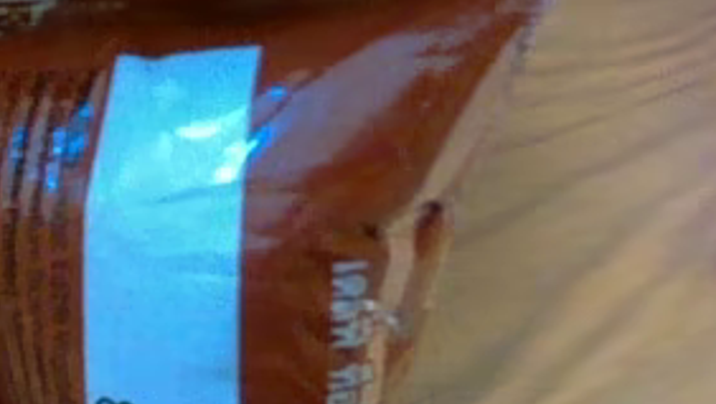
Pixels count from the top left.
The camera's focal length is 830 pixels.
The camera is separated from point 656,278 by 265 millimeters.
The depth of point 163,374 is 55 millimeters.
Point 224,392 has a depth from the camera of 55 millimeters.
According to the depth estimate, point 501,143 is 189 millimeters from the camera.
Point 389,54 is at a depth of 61 millimeters.
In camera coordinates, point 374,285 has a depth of 58 millimeters.
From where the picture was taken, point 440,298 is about 178 millimeters away.
